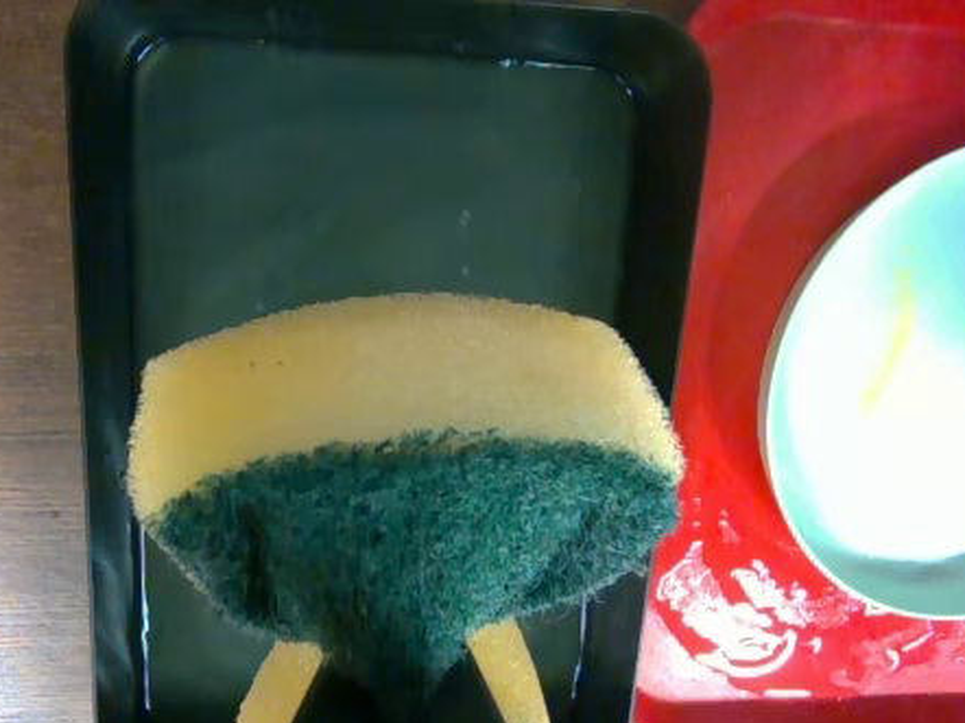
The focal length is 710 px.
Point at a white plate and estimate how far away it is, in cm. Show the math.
Position in the image: (935, 381)
Opposite edges: (932, 162), (932, 617)
Apparent size = 617 - 162 = 455 px
True size: about 18.5 cm
Distance = focal length * true size / apparent size = 710 * 18.5 / 455 = 28.9 cm
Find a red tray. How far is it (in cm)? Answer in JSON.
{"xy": [863, 90], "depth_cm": 25.8}
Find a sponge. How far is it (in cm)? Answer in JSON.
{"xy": [407, 466], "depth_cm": 6.3}
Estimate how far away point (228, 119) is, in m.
0.236
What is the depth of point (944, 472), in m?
0.292
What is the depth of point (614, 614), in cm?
27.1
